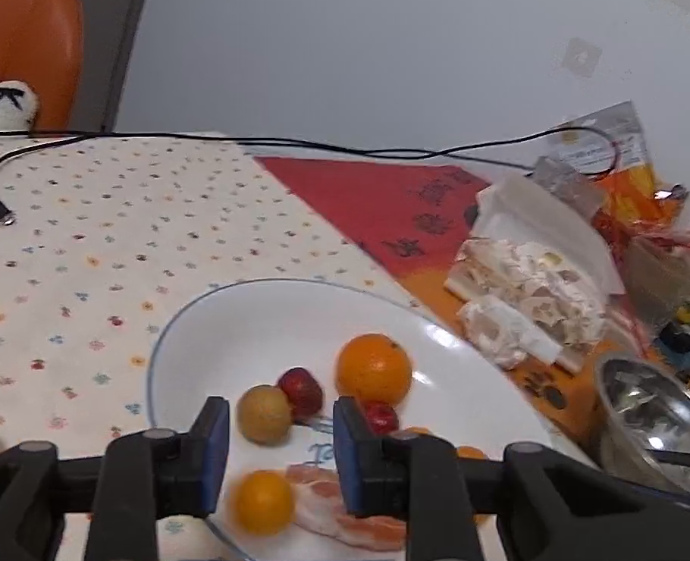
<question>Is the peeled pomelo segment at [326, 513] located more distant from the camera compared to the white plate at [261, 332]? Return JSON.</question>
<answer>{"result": false}</answer>
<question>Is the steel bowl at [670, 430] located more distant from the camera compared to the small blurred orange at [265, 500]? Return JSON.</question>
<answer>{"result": true}</answer>
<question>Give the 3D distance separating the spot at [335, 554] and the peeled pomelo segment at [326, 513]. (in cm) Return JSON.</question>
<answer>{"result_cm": 1.9}</answer>
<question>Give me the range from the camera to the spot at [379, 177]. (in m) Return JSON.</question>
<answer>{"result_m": 0.687}</answer>
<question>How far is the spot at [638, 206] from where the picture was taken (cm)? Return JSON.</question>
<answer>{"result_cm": 68.7}</answer>
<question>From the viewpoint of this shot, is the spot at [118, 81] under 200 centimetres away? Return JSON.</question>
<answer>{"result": true}</answer>
